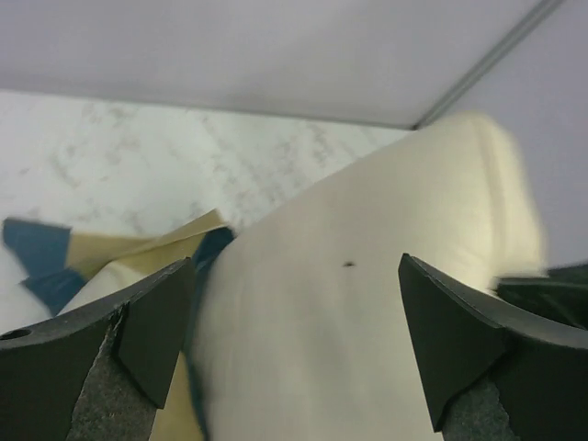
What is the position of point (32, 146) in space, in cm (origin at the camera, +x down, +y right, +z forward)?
(-12.2, -42.8, 57.0)

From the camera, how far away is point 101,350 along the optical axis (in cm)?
8.2

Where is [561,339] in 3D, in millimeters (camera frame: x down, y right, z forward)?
(23, 51, 69)

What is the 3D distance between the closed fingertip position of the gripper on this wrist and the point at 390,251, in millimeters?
133

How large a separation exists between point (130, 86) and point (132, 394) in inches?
27.70

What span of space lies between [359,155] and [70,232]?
0.635m

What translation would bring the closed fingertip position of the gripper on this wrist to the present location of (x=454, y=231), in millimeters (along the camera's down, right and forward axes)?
(-12, 106, 92)

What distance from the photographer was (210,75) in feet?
2.293

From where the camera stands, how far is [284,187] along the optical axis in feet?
2.452

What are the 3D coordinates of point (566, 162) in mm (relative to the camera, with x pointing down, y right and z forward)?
(-128, 565, 752)

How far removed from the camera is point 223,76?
71.0cm

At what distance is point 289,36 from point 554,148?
608mm

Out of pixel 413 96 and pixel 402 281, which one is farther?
pixel 413 96

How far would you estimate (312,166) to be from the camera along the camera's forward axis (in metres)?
0.808

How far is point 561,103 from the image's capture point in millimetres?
751

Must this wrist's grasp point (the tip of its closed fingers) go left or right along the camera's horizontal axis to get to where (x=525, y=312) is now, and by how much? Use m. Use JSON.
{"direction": "right", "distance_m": 0.058}

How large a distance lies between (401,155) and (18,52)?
2.056 feet

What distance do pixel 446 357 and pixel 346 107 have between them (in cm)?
86.7

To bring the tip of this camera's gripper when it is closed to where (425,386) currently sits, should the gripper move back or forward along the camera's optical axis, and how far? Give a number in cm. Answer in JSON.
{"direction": "back", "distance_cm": 2.8}

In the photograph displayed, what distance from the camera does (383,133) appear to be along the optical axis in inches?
38.33

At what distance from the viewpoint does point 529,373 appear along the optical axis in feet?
0.216

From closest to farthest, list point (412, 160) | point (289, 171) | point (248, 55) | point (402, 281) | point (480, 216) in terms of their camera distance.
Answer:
point (402, 281)
point (480, 216)
point (412, 160)
point (248, 55)
point (289, 171)

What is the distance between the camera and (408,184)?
0.268 metres

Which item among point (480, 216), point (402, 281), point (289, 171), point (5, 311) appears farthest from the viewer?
point (289, 171)

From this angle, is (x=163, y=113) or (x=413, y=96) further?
(x=413, y=96)

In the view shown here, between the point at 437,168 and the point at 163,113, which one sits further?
the point at 163,113

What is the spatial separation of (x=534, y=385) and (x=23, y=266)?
0.604 m
